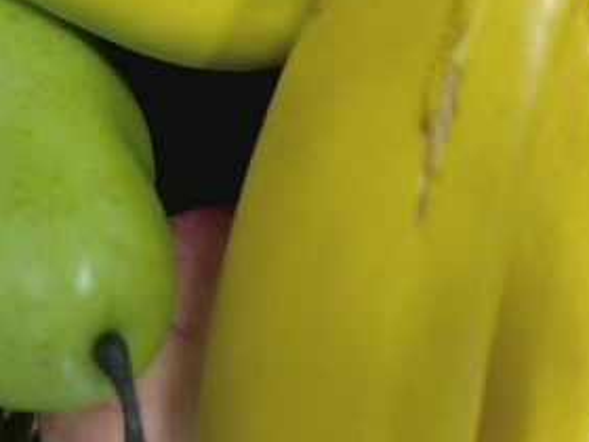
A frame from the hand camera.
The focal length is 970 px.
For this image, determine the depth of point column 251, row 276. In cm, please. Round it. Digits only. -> 15
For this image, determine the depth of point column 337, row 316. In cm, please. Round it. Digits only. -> 14
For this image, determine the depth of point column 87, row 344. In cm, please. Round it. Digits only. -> 14
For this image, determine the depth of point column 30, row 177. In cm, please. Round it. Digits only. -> 15
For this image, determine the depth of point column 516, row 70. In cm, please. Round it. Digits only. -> 15
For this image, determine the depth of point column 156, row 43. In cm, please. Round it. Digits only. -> 17
